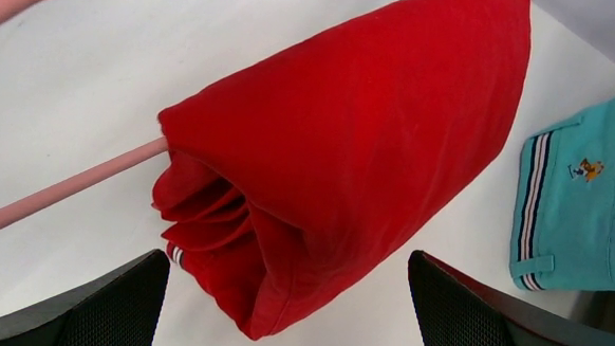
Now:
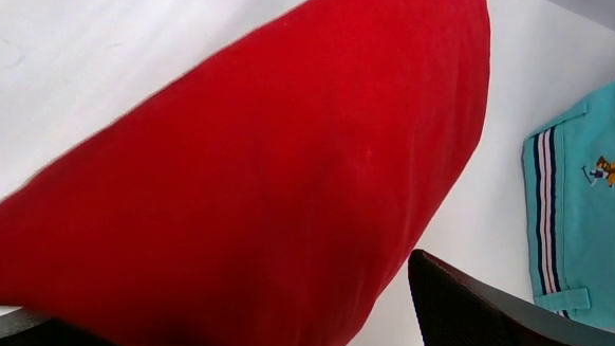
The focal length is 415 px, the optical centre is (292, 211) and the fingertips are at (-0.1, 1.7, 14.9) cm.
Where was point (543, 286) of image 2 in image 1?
[519, 254]
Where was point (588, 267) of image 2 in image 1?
[557, 239]
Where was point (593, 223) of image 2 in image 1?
[568, 208]
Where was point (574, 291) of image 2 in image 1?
[543, 257]
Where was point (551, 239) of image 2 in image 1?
[532, 219]
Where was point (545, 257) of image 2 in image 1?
[525, 232]
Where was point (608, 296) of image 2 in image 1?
[569, 262]
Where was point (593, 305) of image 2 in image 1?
[556, 268]
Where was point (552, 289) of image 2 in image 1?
[525, 256]
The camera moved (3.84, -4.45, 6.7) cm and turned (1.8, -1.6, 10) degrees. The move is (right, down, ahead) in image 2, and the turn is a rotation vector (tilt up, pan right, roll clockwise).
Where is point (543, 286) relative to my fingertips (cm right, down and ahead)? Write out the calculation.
Match in image 1: (519, 254)
Lens distortion: small
Without the rotation = (519, 254) rotated by (-1.8, 1.6, -10) degrees = (540, 226)
Shift in y = 226 − 286 = -60 px
Pixels from centre = 226 − 211 = 15 px
Depth = (focal length × move down − pixels from centre × move ahead) ÷ shift = (415 × (-4.45) − 15 × 6.7) ÷ (-60) = (-1846.75 − 100.5) ÷ (-60) = -1947.25 ÷ (-60) = 32.5 cm
Right of the camera ≈ 20.0 cm
Down from the camera ≈ 5.9 cm
From the fingertips = (right, down, depth) − fingertips = (20.0, 5.9, 32.5) − (-0.1, 1.7, 14.9) = (20.1, 4.2, 17.6) cm
Between the fingers? no
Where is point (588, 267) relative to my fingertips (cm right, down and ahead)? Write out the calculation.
Match in image 1: (557, 239)
Lens distortion: small
Without the rotation = (557, 239) rotated by (-1.8, 1.6, -10) degrees = (576, 204)
Shift in y = 204 − 267 = -63 px
Pixels from centre = 204 − 211 = -7 px
Depth = (focal length × move down − pixels from centre × move ahead) ÷ shift = (415 × (-4.45) − (-7) × 6.7) ÷ (-63) = (-1846.75 − (-46.9)) ÷ (-63) = -1799.85 ÷ (-63) = 28.6 cm
Right of the camera ≈ 20.7 cm
Down from the camera ≈ 3.9 cm
From the fingertips = (right, down, depth) − fingertips = (20.7, 3.9, 28.6) − (-0.1, 1.7, 14.9) = (20.8, 2.2, 13.7) cm
Between the fingers? no
